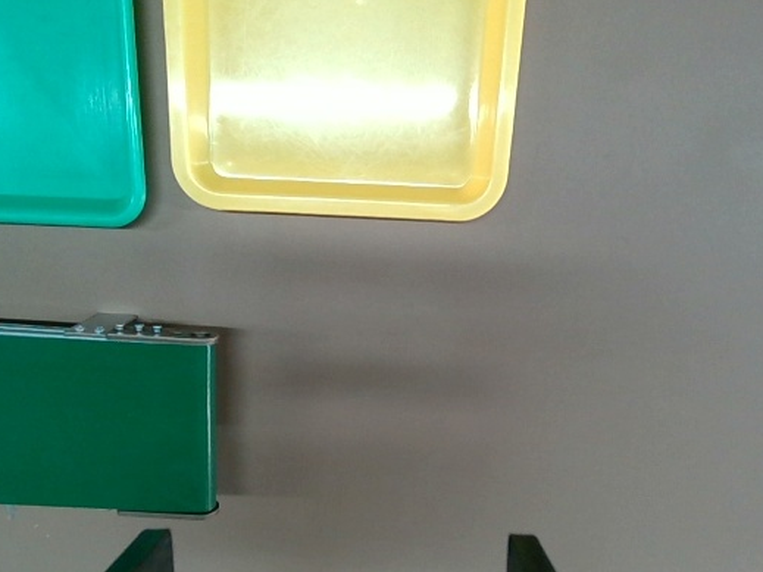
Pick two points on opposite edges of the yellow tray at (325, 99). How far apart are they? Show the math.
True size ≈ 26.4 cm
Opposite edges: (171, 102), (513, 102)
Size in the image = 513 − 171 = 342 px
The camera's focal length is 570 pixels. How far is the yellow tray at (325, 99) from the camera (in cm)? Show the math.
Depth = focal length × true size ÷ size in the image = 570 × 26.4 ÷ 342 = 44.0 cm
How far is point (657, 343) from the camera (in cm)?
52.4
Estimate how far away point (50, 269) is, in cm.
48.9
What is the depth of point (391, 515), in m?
0.566
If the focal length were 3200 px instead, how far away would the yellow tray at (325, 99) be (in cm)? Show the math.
Depth = focal length × true size ÷ size in the image = 3200 × 26.4 ÷ 342 = 247.0 cm
